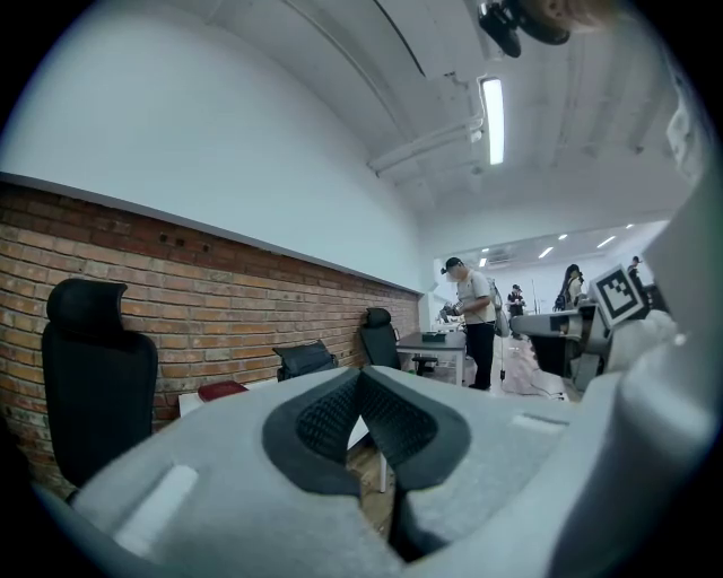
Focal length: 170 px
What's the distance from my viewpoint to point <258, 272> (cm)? 80.4 cm
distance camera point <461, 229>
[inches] 106.8 in
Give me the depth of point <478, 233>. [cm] 253.3 cm
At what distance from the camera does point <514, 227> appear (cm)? 219.4 cm
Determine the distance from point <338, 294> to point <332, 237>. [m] 0.430 m
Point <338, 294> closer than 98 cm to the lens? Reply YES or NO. NO
